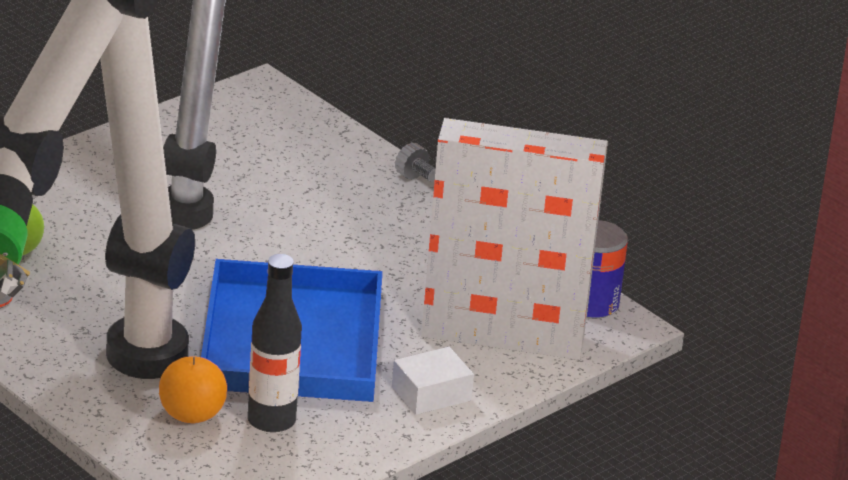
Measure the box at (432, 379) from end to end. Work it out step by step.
True span ≈ 9.6 cm
Edge pixels: (395, 389), (470, 371)
Span in the image = √((470 - 395)² + (389 - 371)²) = 77 px
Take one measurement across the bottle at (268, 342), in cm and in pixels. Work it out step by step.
True span ≈ 5.9 cm
Edge pixels: (251, 341), (300, 344)
Span in the image = √((300 - 251)² + (344 - 341)²) = 49 px
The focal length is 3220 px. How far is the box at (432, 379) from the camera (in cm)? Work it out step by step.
Depth = focal length · true span / span in the image = 3220 · 9.6 / 77 = 401.5 cm
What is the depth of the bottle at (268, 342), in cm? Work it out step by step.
Depth = focal length · true span / span in the image = 3220 · 5.9 / 49 = 387.7 cm
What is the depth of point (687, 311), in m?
5.654
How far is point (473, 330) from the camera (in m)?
4.102
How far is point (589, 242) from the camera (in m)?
4.006
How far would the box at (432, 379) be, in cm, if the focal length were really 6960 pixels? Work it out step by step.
Depth = focal length · true span / span in the image = 6960 · 9.6 / 77 = 867.7 cm
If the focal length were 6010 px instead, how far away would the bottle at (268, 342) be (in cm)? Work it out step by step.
Depth = focal length · true span / span in the image = 6010 · 5.9 / 49 = 723.7 cm
